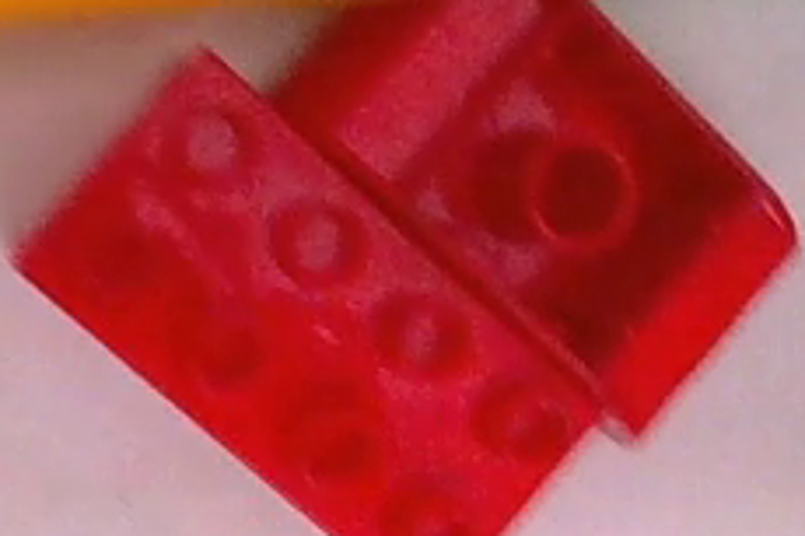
**If the photo were flipped vertically, which side would the red studded plastic brick at pixel (211,250) be on, left or right?
A. left B. right**
A

**If the photo is trimmed a little at a time from the top, which of the studded red lego at pixel (491,106) or the red studded plastic brick at pixel (211,250) gets cut off first?
A. the red studded plastic brick B. the studded red lego**
B

**If one arm comes in from the left edge of the photo and another from the right, which arm is nearer to the red studded plastic brick at pixel (211,250), right or left?
A. left B. right**
A

**Scanning the photo from top to bottom, do you reach the studded red lego at pixel (491,106) before the red studded plastic brick at pixel (211,250)?
A. no B. yes**
B

